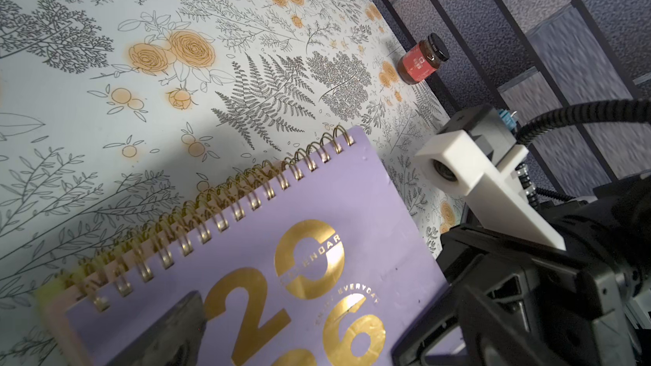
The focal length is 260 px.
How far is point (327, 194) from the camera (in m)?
0.14
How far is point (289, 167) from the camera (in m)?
0.14
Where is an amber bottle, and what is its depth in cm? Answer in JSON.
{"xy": [423, 59], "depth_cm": 49.4}
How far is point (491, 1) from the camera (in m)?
0.55
